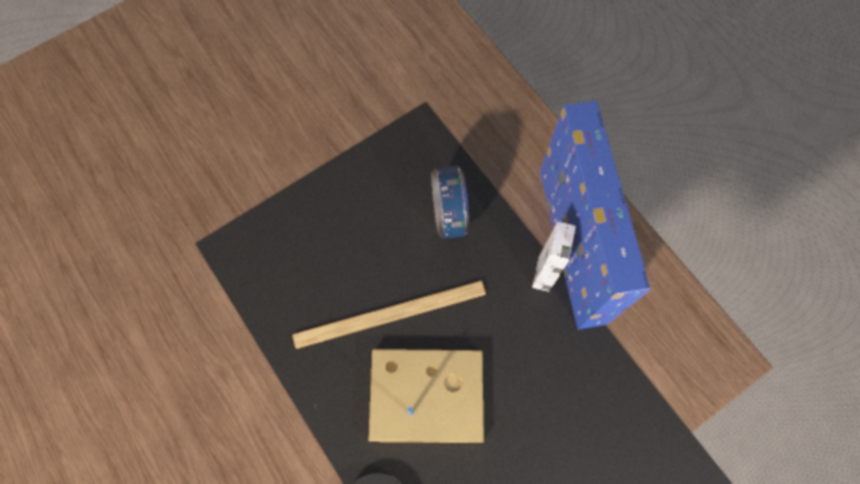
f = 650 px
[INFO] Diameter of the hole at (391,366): 15 millimeters
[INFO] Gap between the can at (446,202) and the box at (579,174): 108 millimeters
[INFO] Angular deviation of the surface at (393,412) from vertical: 90°
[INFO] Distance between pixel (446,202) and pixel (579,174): 155 millimeters
